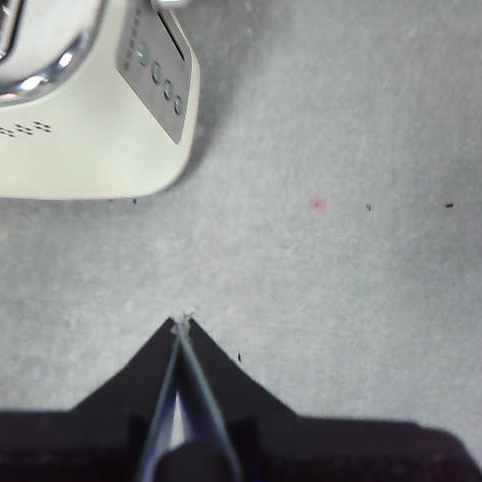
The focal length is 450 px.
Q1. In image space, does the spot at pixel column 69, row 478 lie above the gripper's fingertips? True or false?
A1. False

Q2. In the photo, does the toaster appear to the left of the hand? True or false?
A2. True

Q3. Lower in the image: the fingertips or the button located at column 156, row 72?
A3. The fingertips

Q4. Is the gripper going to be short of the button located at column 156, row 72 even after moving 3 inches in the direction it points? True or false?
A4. True

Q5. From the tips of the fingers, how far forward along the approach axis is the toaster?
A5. 5.6 inches

